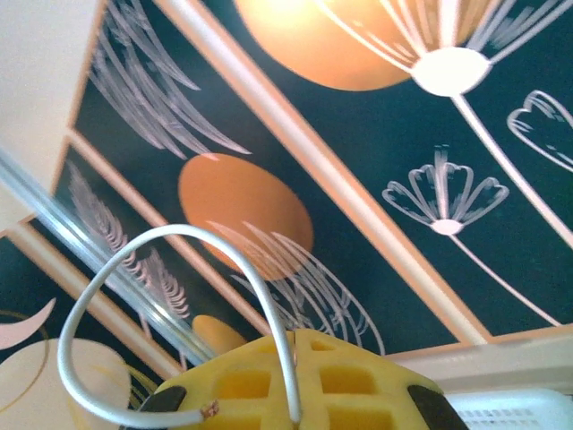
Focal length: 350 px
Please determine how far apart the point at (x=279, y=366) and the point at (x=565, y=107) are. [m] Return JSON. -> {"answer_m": 0.319}
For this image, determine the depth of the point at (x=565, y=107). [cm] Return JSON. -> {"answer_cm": 27.2}
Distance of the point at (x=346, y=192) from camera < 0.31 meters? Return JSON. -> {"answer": false}
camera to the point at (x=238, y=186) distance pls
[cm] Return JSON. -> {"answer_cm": 49.0}
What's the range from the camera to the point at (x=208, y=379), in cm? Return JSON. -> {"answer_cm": 6.9}
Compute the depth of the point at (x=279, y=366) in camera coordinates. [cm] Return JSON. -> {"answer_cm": 7.1}
